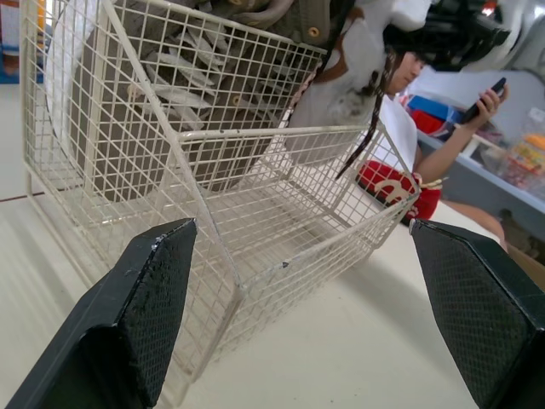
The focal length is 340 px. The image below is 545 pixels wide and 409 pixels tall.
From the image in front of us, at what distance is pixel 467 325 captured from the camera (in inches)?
2.90

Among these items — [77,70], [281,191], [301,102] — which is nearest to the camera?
[77,70]

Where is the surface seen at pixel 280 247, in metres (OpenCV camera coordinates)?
(0.007, 0.046, 0.358)

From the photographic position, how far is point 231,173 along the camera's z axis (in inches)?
13.96

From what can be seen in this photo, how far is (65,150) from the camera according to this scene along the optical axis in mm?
242

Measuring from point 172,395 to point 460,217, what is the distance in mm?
638

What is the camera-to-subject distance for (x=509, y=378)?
0.061 meters

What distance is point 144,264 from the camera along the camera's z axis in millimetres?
68

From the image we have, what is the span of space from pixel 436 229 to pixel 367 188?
49.3 cm

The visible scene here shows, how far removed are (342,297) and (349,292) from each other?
0.015 meters

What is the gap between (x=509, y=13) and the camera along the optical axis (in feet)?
0.941

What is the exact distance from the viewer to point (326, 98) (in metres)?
0.282

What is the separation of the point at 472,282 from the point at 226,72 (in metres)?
0.232

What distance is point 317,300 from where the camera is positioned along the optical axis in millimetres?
314

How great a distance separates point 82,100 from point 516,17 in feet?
1.164

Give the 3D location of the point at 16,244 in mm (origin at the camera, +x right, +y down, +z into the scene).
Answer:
(-184, 28, 237)

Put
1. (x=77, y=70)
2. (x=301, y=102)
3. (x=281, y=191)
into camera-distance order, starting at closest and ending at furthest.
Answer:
(x=77, y=70) → (x=301, y=102) → (x=281, y=191)

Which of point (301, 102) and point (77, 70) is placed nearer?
point (77, 70)

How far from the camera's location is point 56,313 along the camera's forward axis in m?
0.209

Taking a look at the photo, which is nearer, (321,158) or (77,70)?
(77,70)

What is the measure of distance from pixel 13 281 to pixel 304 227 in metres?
0.284

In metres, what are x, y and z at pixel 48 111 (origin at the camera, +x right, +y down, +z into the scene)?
(-0.158, -0.065, 0.232)
